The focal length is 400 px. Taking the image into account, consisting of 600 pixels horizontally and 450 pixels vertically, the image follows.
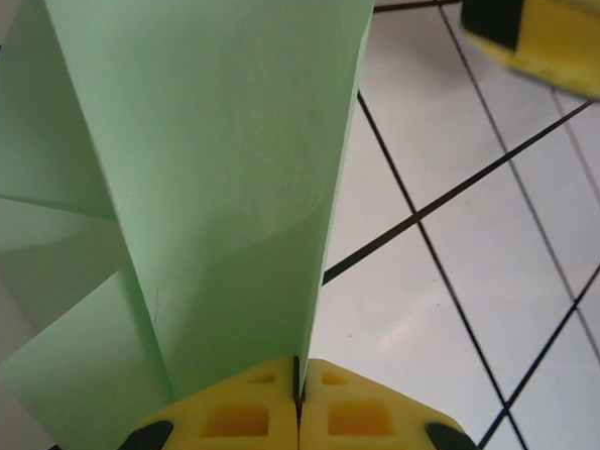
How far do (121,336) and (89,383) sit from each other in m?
0.013

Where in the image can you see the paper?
(226, 171)

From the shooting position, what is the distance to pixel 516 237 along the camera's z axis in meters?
0.227

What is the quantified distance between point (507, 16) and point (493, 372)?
0.497 ft

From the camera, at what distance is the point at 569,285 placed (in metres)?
0.248

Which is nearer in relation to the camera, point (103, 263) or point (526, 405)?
point (103, 263)

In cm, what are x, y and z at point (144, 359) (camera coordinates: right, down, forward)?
(-4.0, 3.5, 10.2)

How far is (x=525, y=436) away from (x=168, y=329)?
0.608 ft

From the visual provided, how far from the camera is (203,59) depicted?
9.8 cm

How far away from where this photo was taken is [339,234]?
15.6cm

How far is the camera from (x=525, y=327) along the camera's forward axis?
0.693 ft

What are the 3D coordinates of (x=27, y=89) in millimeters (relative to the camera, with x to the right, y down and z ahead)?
(-72, -36, 105)

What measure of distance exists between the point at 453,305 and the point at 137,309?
5.50 inches

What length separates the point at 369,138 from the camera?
17.8cm

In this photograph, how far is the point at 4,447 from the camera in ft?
0.289

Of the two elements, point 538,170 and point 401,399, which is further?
point 538,170

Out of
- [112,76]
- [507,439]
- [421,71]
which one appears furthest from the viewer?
[421,71]

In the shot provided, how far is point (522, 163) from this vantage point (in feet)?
0.819
